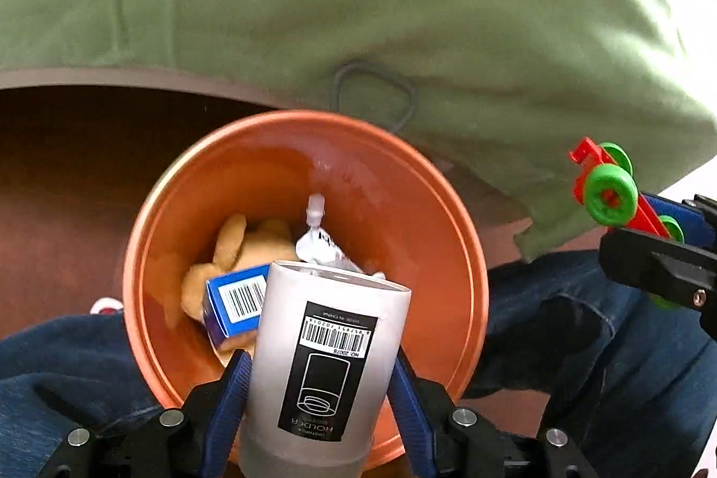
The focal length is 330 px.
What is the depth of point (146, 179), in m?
0.419
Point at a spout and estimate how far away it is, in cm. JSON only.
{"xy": [320, 240], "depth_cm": 30.9}
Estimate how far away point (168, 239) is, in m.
0.207
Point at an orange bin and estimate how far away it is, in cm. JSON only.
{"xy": [429, 208], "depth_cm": 24.0}
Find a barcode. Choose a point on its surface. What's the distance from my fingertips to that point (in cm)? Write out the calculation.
Where the fingertips would meet: at (318, 362), depth ≈ 13.1 cm
Barcode: at (235, 304), depth ≈ 24.7 cm
Ahead = object depth − fingertip depth = 24.7 − 13.1 = 11.6 cm
Right of the fingertips ≈ -6.5 cm
Down from the fingertips ≈ -1.4 cm
Straight-line distance = √(ahead² + right² + down²) = √(11.6² + (-6.5)² + (-1.4)²) = 13.4 cm
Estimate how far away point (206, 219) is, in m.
0.265
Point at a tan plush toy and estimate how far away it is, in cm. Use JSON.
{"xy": [232, 250], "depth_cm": 29.2}
